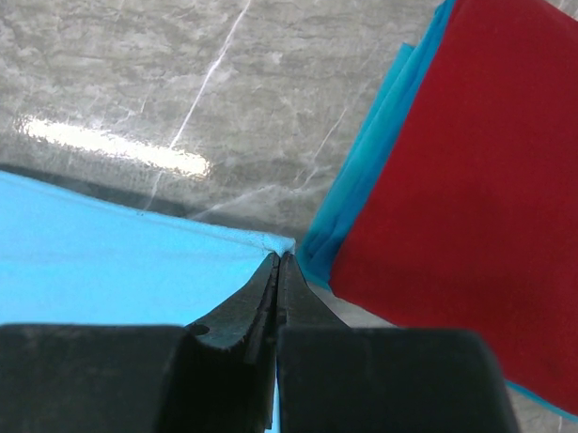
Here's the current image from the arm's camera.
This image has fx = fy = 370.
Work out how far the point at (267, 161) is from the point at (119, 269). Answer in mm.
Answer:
124 mm
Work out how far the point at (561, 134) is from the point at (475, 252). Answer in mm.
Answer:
85 mm
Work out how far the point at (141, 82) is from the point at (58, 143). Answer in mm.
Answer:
74 mm
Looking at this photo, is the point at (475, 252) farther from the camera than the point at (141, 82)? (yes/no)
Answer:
no
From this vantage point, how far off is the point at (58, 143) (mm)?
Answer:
264 mm
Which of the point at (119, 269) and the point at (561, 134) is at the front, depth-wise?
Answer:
the point at (561, 134)
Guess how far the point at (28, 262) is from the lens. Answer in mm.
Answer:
253 mm
